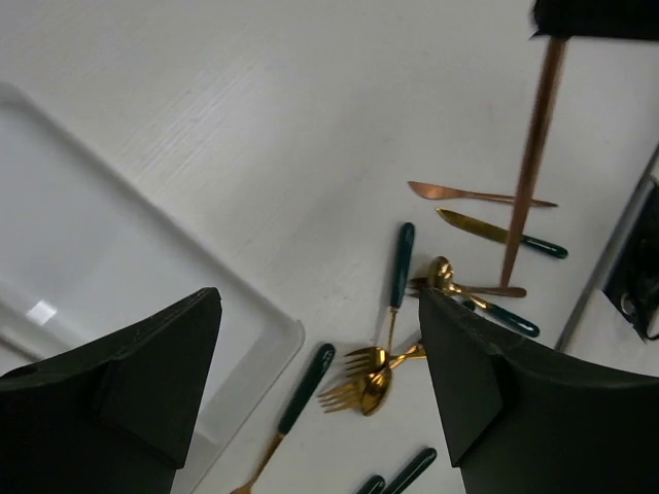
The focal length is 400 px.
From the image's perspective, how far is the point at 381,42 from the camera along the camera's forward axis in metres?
0.392

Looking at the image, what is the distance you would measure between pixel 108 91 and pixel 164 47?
0.055 meters

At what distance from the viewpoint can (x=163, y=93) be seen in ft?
1.008

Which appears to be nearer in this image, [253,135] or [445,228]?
[253,135]

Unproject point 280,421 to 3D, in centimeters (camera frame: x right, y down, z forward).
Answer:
(-4.4, 14.2, 33.8)

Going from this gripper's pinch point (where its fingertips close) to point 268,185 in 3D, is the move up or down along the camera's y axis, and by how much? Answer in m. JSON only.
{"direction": "up", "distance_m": 0.073}

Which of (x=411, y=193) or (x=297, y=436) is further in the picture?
(x=411, y=193)

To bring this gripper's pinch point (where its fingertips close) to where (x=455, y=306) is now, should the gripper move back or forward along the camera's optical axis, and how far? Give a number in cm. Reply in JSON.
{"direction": "back", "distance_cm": 2.9}

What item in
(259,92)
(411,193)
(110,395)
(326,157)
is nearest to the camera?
(110,395)

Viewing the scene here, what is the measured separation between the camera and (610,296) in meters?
0.521

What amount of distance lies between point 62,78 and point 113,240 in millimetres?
118

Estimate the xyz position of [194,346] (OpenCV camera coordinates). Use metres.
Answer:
(-0.043, 0.029, 0.124)

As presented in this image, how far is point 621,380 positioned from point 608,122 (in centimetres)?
61.0

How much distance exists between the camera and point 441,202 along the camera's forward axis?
41.6cm

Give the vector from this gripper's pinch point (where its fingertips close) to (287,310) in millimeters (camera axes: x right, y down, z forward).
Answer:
(-32, 33, 196)

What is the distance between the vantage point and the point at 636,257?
54.3cm

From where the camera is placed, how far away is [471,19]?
44.2cm

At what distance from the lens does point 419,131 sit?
408mm

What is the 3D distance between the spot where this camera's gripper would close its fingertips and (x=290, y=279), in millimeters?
200

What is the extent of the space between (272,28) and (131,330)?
0.324m

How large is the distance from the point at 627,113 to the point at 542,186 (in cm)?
21.1

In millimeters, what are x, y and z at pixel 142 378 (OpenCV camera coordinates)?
(-43, 29, 91)

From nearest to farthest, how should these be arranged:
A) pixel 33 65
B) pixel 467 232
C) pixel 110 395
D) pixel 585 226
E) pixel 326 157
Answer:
pixel 110 395, pixel 33 65, pixel 326 157, pixel 467 232, pixel 585 226

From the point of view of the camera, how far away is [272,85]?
344 mm

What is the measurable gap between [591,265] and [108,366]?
57.8cm

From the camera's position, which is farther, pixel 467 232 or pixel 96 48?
pixel 467 232

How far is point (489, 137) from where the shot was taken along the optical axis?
44.7 cm
